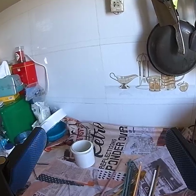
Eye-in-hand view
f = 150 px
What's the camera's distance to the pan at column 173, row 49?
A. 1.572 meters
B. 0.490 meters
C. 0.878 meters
B
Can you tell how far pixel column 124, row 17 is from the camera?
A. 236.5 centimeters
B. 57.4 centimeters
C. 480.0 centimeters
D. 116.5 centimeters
B
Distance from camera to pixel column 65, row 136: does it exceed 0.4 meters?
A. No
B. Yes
B
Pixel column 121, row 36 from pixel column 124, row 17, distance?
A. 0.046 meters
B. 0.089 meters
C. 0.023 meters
B
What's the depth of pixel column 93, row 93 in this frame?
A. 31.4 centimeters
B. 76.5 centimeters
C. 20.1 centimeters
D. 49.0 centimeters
B
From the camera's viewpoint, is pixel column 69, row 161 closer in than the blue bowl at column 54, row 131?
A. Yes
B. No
A
